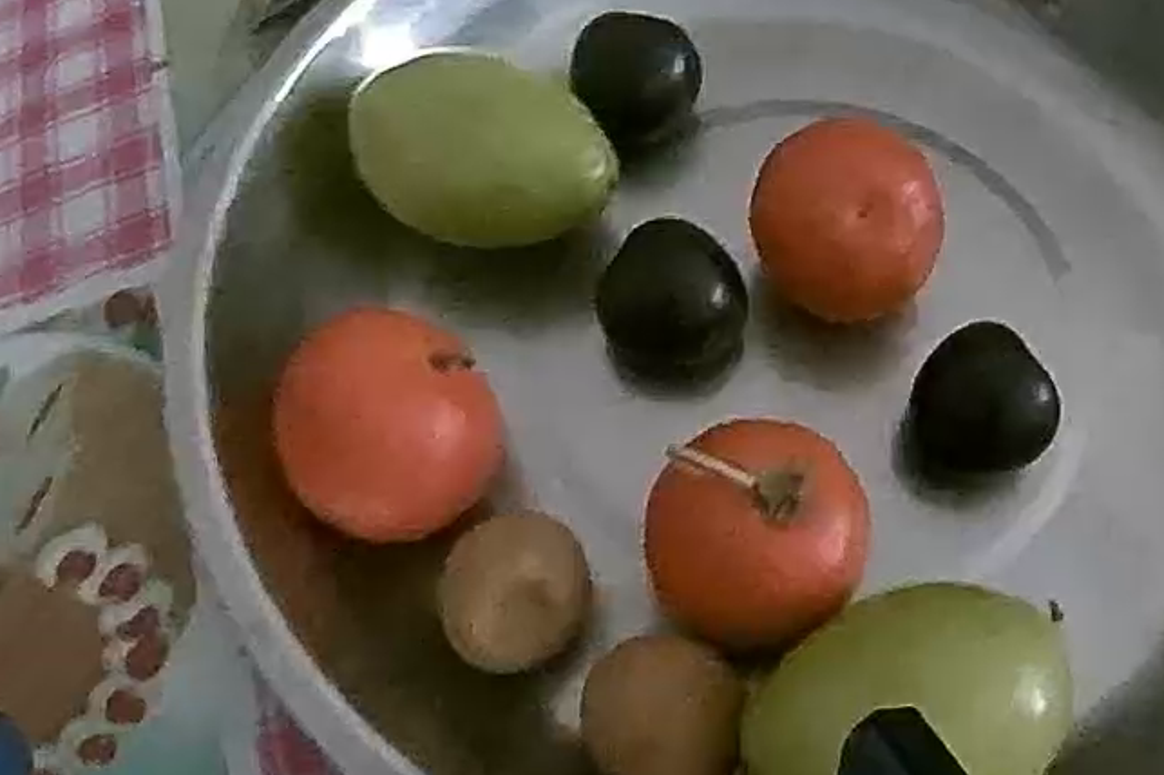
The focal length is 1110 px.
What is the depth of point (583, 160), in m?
0.20
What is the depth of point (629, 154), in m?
0.23
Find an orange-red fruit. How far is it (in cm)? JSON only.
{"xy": [388, 428], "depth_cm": 18.1}
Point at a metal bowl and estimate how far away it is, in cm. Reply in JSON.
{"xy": [1161, 209], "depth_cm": 19.7}
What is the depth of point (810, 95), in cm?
23.1
